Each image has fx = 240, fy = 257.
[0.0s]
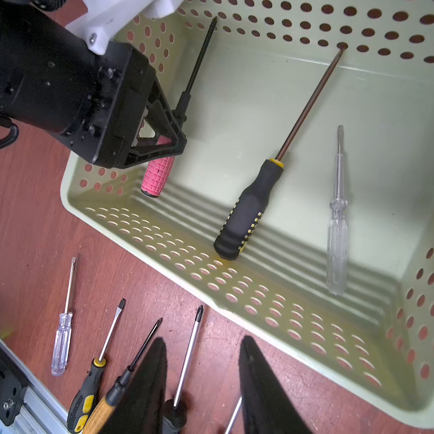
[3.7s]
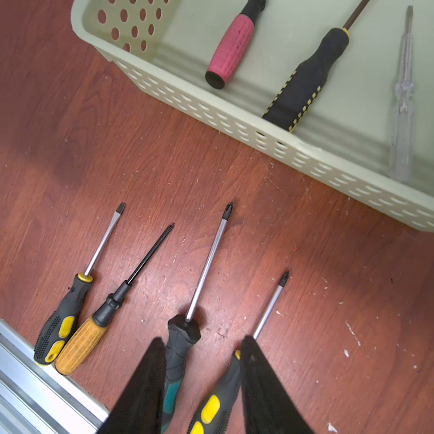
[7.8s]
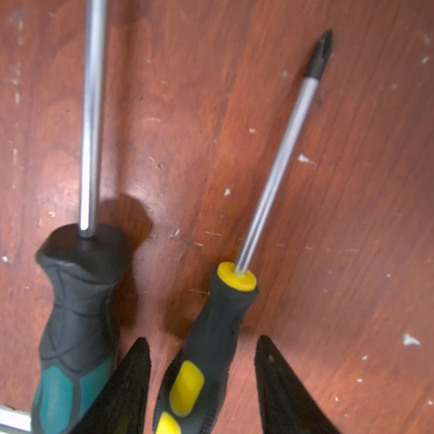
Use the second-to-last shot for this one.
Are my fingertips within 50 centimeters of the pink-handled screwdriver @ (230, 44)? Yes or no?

yes

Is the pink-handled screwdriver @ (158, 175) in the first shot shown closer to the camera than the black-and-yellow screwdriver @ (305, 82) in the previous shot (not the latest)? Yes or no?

no

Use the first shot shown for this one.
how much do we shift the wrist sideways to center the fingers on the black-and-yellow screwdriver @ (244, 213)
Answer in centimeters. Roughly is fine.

right by 3

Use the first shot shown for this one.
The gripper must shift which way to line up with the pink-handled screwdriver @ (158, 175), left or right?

left

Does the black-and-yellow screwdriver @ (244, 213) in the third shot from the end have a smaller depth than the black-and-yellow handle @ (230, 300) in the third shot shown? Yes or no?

no

